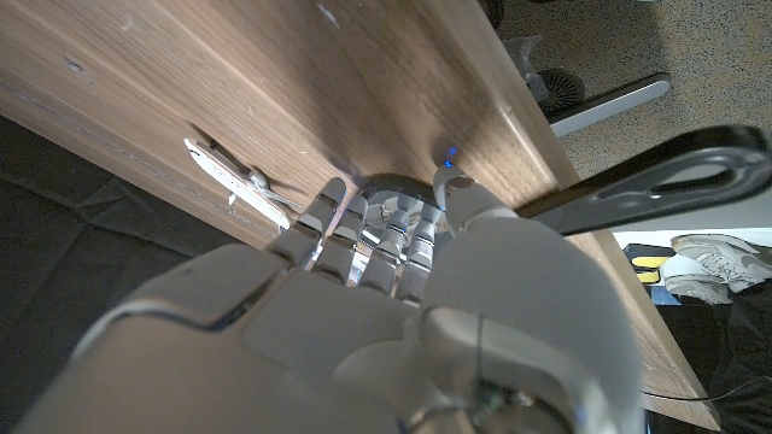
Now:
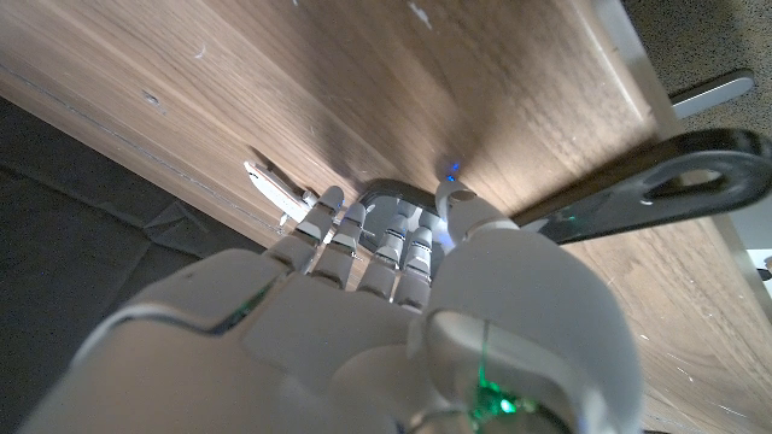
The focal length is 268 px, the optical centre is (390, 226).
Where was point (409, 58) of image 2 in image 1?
out of view
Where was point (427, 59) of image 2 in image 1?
out of view
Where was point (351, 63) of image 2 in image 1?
out of view
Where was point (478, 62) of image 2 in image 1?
out of view
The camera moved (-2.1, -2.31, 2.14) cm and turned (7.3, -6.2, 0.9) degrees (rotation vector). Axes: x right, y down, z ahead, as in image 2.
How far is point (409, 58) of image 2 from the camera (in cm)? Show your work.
Same point in image 1: out of view, so can't triangulate
Depth ≈ 7.8 cm
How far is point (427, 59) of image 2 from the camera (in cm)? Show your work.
Same point in image 1: out of view, so can't triangulate
Depth ≈ 7.7 cm
